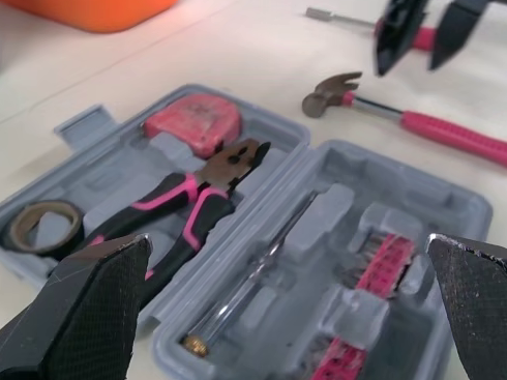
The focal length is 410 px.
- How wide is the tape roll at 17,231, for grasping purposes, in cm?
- 4.4cm
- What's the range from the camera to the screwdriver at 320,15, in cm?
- 49.2cm
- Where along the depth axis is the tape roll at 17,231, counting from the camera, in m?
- 0.233m
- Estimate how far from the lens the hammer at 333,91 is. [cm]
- 35.9cm
